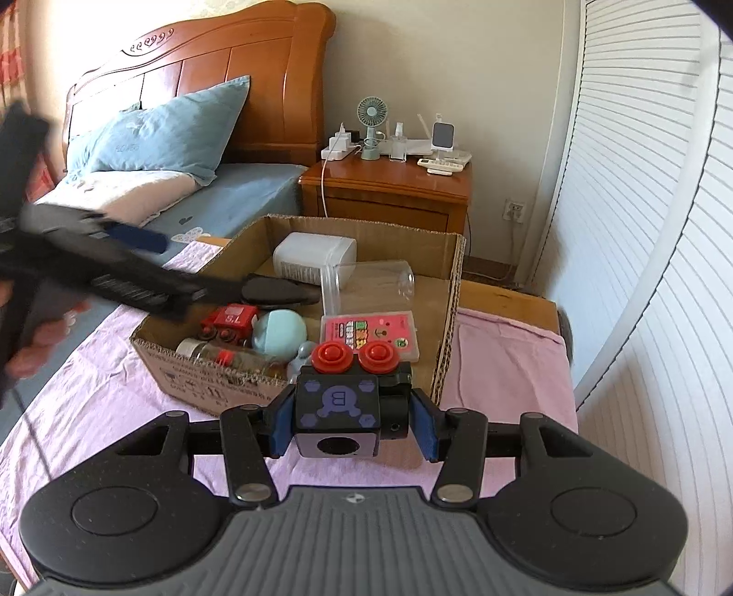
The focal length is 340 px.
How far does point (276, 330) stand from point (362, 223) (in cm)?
17.0

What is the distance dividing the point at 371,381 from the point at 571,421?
0.827 feet

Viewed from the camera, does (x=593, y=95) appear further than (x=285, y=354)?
Yes

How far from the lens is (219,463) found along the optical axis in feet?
0.789

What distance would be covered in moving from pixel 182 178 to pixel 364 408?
0.980m

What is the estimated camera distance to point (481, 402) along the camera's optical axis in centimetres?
28.5

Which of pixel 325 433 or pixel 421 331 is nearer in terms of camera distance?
pixel 325 433

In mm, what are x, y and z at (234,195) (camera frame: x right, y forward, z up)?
(-339, 858, 331)

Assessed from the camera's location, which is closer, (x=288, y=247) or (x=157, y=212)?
(x=288, y=247)

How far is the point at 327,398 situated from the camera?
122 millimetres

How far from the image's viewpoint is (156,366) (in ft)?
0.817

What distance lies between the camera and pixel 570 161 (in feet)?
2.835

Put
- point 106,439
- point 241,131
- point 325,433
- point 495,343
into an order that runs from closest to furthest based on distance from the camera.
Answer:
point 325,433
point 106,439
point 495,343
point 241,131

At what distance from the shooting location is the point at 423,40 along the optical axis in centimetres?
84.1

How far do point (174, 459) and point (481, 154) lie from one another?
1.255 meters

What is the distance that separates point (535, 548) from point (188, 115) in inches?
47.62

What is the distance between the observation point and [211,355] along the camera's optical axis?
0.256m

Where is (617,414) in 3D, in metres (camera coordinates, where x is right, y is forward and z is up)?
(0.416, 0.412, -0.159)

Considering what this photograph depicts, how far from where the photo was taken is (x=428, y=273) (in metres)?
0.401

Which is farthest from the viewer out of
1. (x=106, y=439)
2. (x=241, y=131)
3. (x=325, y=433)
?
(x=241, y=131)

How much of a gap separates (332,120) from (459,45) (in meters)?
0.533

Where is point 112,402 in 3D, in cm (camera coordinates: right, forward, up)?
(-25.4, 27.7, -9.0)

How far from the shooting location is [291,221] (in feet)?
1.347
